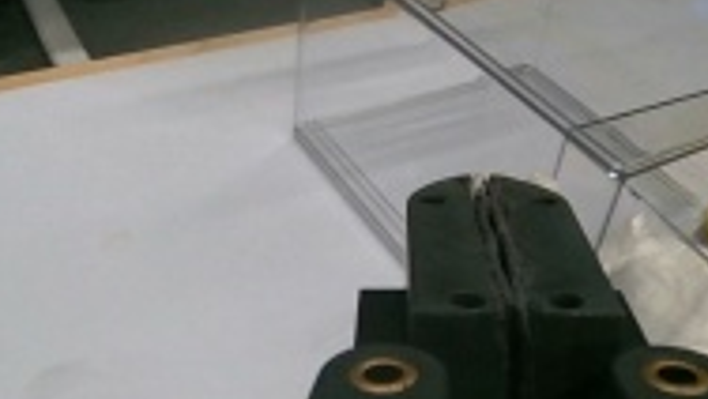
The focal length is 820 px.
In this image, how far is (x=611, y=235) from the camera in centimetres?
23.0

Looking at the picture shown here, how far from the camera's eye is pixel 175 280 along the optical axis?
32.4cm

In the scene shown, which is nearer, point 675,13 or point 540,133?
point 540,133

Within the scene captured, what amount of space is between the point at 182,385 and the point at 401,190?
0.110 metres

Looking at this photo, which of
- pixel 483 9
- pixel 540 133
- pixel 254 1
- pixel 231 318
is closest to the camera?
pixel 540 133

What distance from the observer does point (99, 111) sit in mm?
404

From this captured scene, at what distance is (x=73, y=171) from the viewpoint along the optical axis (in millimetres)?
369

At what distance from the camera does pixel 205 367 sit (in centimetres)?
29.3

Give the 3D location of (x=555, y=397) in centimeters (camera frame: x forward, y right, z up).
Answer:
(7.9, 2.0, -1.9)

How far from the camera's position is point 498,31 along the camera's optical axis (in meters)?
0.431

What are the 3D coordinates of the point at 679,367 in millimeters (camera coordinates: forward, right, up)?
(72, 29, -15)

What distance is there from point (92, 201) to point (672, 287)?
0.774 ft

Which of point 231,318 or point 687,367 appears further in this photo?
point 231,318

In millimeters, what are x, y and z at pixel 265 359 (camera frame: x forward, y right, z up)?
(297, -31, -58)

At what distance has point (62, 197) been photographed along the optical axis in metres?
0.355

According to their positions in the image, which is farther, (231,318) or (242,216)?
(242,216)

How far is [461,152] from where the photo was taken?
0.280m

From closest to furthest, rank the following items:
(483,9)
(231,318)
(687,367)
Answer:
1. (687,367)
2. (231,318)
3. (483,9)

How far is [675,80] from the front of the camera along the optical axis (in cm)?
37.3

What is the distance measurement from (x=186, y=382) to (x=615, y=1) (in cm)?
26.8

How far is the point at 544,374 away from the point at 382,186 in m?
0.260

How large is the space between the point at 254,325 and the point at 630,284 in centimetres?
13.7
